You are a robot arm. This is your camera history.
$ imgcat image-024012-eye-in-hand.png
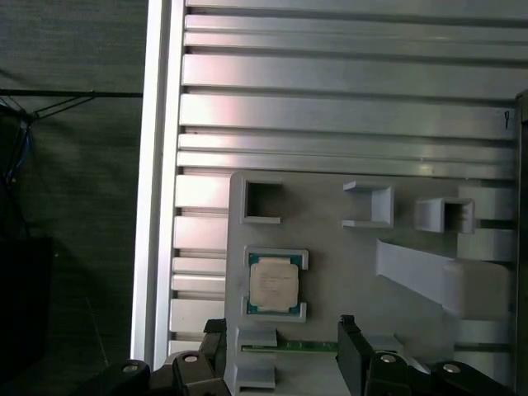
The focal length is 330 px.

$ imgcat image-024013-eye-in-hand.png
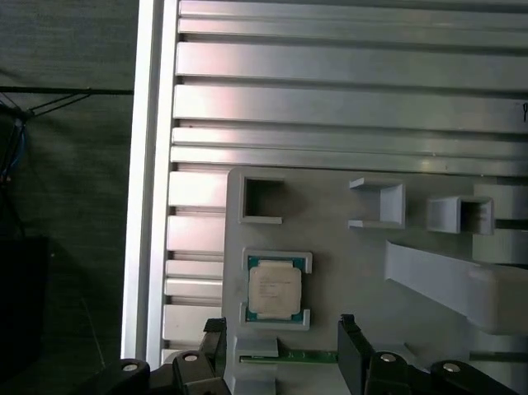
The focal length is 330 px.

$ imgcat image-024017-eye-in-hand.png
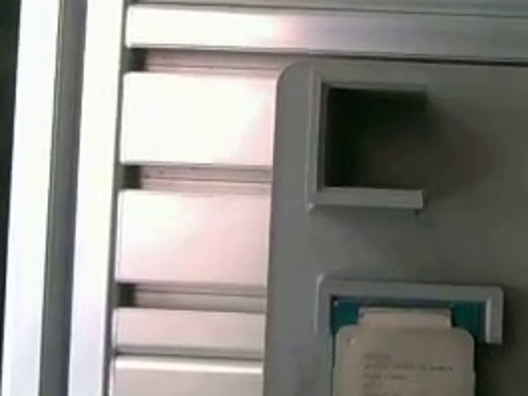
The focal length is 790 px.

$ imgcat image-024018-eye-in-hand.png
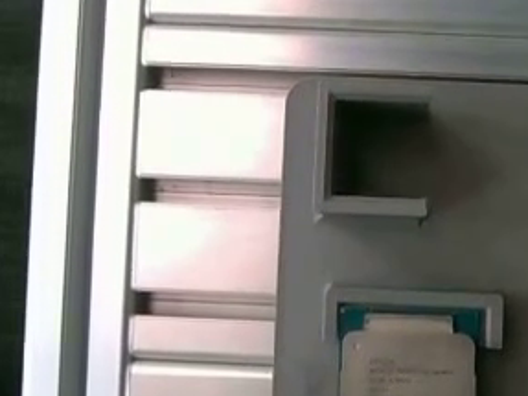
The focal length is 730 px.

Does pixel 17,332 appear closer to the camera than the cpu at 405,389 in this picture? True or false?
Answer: False.
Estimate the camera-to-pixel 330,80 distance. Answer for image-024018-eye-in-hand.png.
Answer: Roughly 0.254 m.
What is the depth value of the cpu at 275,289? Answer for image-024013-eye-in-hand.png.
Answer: Roughly 0.267 m.
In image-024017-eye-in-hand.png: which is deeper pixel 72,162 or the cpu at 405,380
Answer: Pixel 72,162.
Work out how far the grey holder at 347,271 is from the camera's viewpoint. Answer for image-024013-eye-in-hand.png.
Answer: Roughly 0.283 m.
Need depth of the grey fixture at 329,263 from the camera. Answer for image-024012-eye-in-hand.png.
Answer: Roughly 0.305 m.
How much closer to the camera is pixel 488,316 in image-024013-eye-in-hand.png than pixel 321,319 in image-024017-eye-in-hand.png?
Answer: 0.099 m.
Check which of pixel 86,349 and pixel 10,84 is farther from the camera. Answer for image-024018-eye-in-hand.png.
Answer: Pixel 10,84.
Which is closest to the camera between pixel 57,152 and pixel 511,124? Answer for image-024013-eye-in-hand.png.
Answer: Pixel 511,124.
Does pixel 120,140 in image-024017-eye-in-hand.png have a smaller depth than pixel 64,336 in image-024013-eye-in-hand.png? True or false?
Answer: True.
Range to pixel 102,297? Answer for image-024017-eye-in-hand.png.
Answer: Roughly 0.274 m.
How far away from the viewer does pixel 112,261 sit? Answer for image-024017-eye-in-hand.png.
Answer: Roughly 0.275 m.
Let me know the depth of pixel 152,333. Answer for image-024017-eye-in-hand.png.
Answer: Roughly 0.273 m.
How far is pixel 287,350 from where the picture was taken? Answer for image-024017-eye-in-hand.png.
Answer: Roughly 0.258 m.
